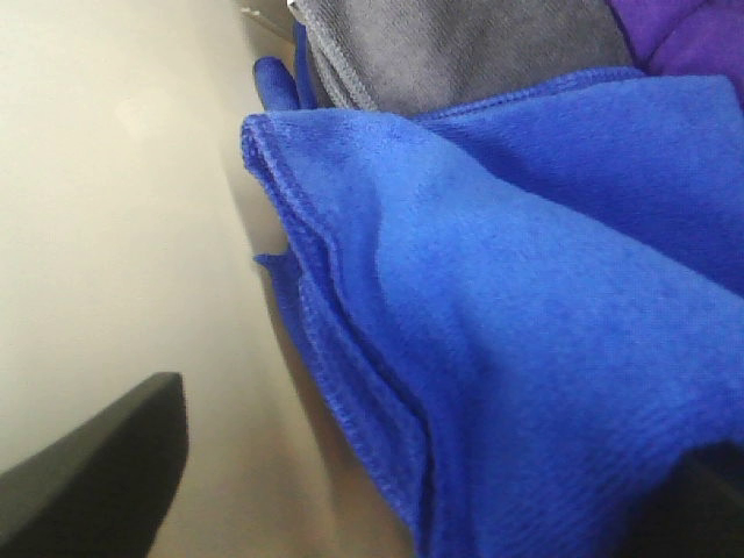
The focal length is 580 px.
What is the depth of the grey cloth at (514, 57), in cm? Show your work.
Actual span ≈ 10.1 cm
Endpoints: (313, 57), (631, 57)
Span in the image = 631 − 313 = 318 px
Distance = focal length × actual span ÷ span in the image = 580 × 10.1 ÷ 318 = 18.4 cm
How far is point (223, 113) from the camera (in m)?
0.216
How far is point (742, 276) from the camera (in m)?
0.141
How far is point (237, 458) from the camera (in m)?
0.160
